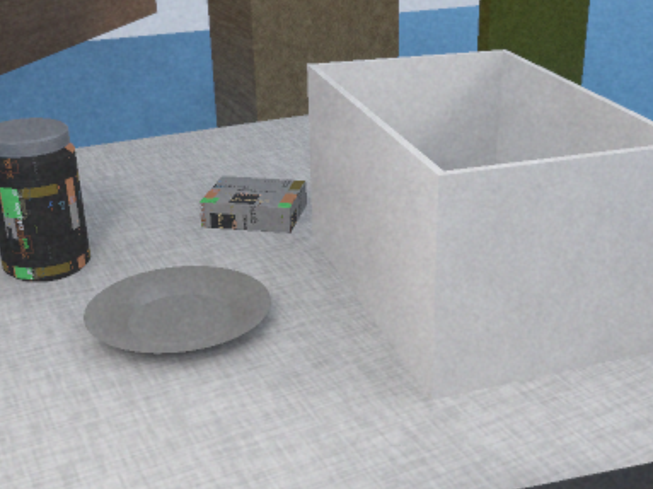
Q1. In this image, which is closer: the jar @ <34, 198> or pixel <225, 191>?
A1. The jar @ <34, 198>.

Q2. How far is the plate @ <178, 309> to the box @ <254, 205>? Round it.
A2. 17 centimeters.

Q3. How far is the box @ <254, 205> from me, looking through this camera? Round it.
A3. 91 centimeters.

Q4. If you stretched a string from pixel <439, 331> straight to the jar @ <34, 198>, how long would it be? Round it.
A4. 37 centimeters.

